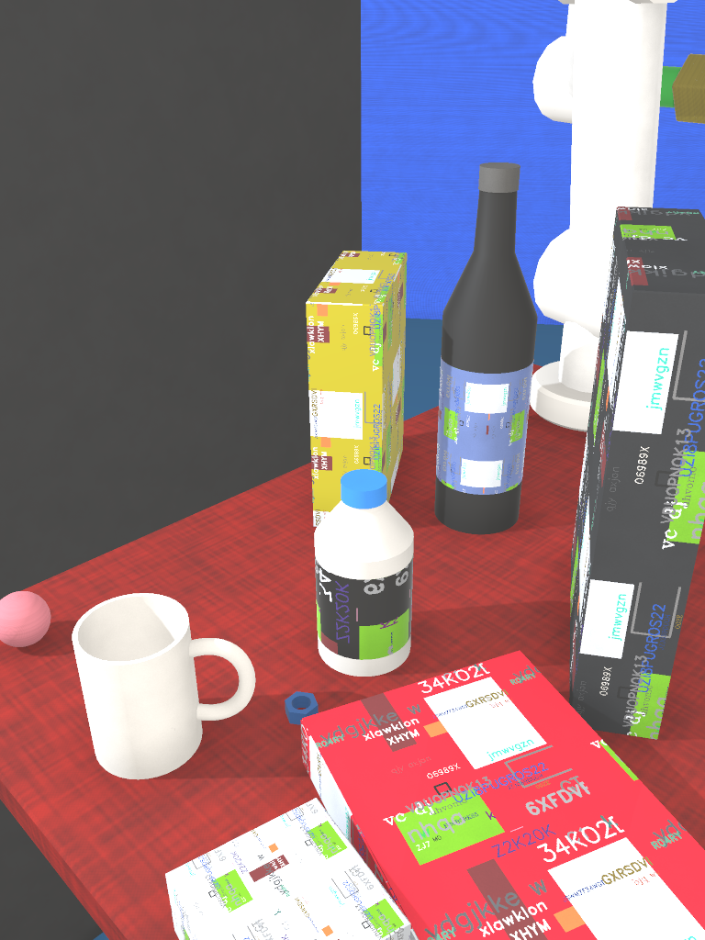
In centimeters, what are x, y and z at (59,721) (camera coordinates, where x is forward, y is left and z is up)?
(56.3, 19.0, -16.3)

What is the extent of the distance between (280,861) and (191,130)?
856mm

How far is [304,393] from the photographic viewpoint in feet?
4.266

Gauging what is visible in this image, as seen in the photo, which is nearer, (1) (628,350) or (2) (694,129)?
(1) (628,350)

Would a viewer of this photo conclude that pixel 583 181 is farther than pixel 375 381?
Yes

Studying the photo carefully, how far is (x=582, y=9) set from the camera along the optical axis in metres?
0.775

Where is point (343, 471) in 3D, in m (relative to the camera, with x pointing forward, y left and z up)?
(0.738, 0.007, -0.001)

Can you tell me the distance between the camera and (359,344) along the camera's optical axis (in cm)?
68.2

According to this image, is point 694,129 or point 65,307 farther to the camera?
point 694,129

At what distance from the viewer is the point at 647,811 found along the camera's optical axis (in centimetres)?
45.3

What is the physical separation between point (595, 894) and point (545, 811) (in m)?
0.050

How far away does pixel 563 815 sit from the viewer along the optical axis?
1.481ft

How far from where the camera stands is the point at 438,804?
45.8cm

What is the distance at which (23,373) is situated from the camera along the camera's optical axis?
0.975 m

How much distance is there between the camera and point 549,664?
608mm

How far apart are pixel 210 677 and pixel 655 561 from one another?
0.999ft

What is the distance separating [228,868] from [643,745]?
10.69 inches
